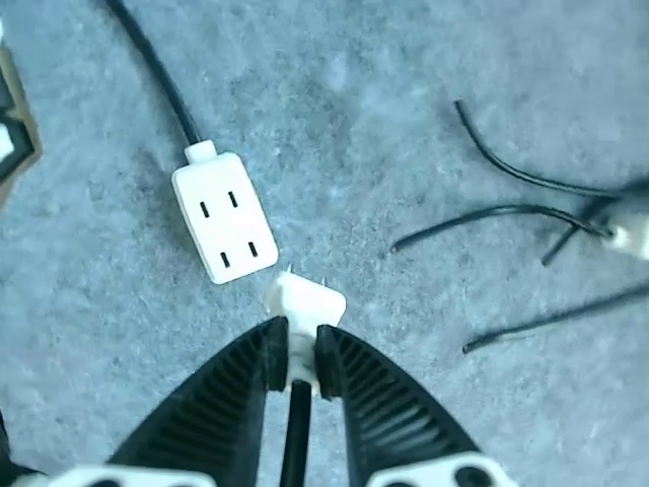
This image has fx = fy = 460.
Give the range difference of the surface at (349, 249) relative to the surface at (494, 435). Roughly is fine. -34mm
